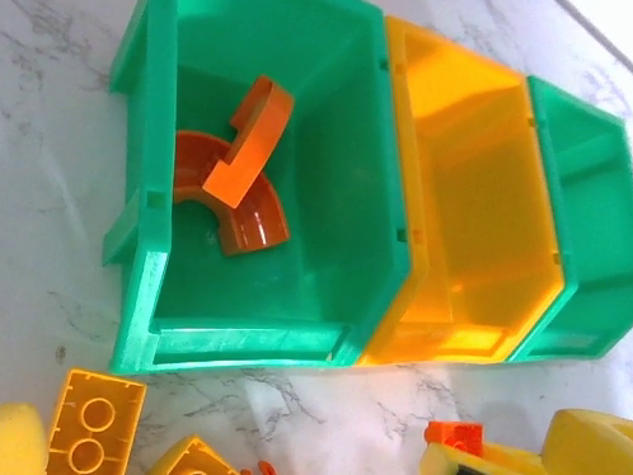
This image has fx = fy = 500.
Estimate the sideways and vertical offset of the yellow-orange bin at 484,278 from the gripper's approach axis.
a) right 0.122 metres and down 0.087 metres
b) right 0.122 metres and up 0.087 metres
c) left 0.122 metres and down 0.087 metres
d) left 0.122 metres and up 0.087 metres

a

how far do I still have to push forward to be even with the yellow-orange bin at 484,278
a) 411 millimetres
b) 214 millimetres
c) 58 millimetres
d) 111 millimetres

b

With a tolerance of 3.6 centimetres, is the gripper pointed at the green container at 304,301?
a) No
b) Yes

a

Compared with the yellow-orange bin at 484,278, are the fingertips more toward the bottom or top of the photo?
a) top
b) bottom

b

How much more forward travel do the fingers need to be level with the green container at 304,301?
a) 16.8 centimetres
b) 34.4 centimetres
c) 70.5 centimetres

a

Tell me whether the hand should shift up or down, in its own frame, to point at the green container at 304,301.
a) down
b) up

a

